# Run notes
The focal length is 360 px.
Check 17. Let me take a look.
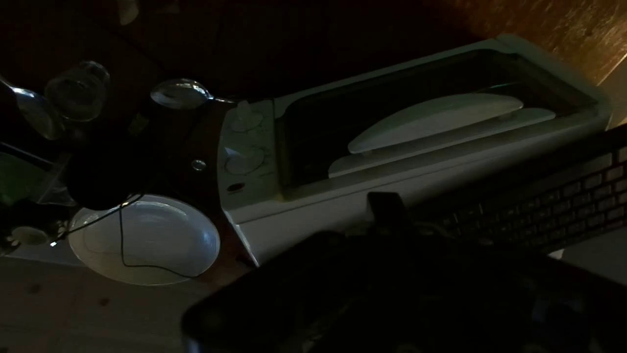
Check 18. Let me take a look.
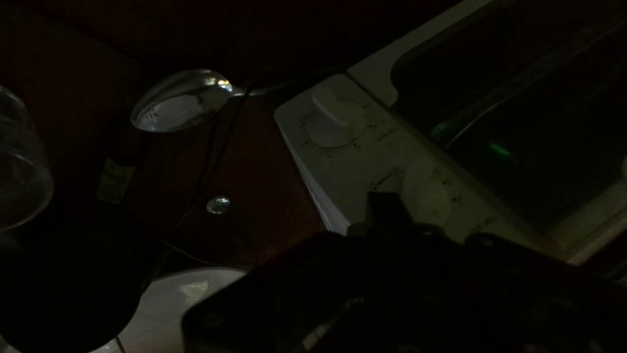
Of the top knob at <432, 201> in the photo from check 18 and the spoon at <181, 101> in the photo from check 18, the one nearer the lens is the top knob.
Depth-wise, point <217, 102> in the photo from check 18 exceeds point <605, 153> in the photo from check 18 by 5.4 cm.
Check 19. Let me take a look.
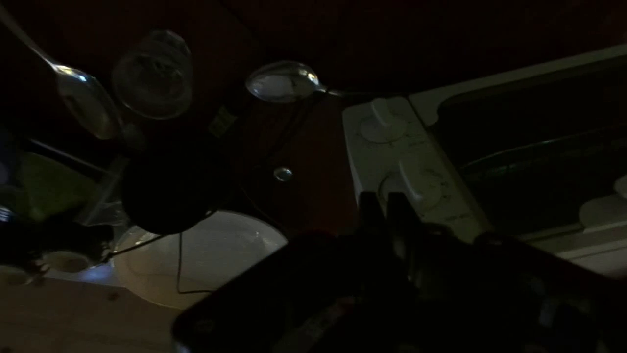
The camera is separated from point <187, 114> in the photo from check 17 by 46.8 cm.
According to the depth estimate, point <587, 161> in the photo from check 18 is 17.9 cm from the camera.
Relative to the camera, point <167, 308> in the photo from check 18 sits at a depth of 36.4 cm.
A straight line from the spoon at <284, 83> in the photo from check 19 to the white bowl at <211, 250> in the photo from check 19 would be 25.4 cm long.
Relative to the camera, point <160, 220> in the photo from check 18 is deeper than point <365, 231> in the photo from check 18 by 15.6 cm.
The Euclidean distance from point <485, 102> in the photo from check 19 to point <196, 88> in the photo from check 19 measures 25.5 cm.
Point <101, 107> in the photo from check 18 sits 21.3 cm from the camera.
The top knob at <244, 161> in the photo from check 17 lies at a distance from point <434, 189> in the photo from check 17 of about 18.4 cm.
